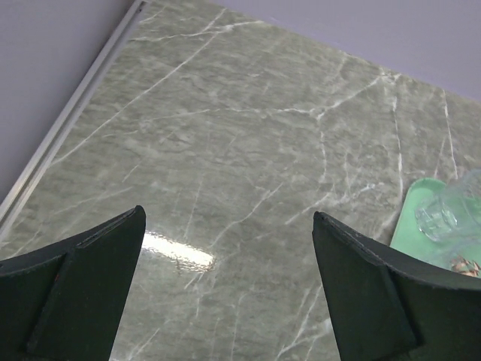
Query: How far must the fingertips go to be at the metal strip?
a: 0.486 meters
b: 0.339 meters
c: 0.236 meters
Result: b
